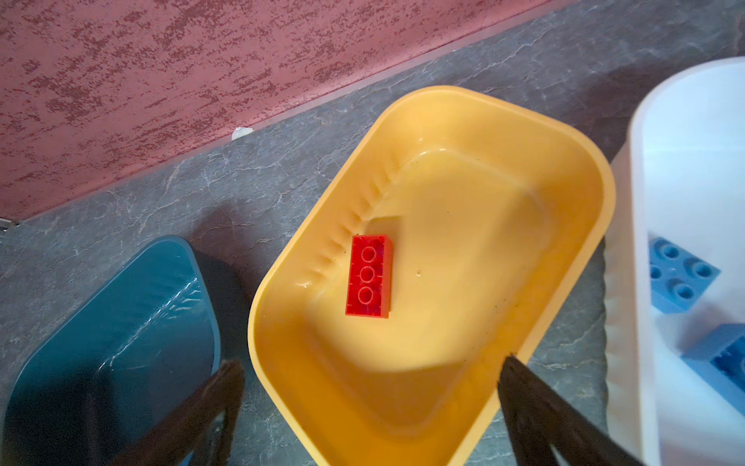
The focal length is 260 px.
Splitting the image down the middle, would the left piece hold more or less of the blue lego near 671,279 than the right piece?
A. more B. less
B. less
Which side of the blue lego near 671,279, left or right, should a spoon go if it must sit between the blue lego near 671,279 and the red lego near 368,292 in the picture?
A. right B. left
B. left
Is the yellow container near 485,185 closer to the image's left edge than to its right edge?
A. no B. yes
A. no
